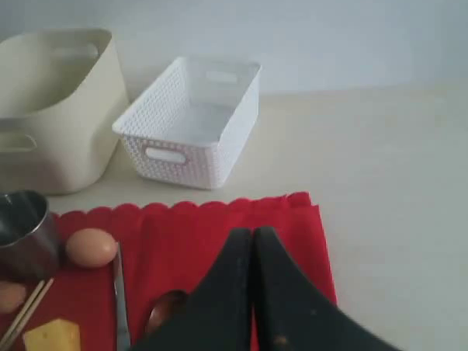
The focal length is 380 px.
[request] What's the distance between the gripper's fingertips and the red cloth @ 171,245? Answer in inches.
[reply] Distance is 13.5 inches.
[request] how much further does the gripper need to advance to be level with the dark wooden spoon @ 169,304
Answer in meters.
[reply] Close to 0.203 meters.
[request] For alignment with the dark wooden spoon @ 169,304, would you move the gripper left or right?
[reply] That's left.
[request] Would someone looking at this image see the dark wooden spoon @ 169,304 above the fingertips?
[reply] No.
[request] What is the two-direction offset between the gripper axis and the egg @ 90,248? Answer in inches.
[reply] The sideways and vertical offset from the gripper's axis to the egg @ 90,248 is 6.5 inches to the left and 6.6 inches down.
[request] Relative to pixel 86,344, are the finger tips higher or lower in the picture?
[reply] In the picture, the finger tips appear higher than pixel 86,344.
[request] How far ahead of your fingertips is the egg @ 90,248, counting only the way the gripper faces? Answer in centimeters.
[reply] It's 24.9 centimeters.
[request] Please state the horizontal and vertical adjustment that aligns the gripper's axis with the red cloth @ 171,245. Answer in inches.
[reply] It's 3.3 inches to the left and 7.3 inches down in the gripper's frame.
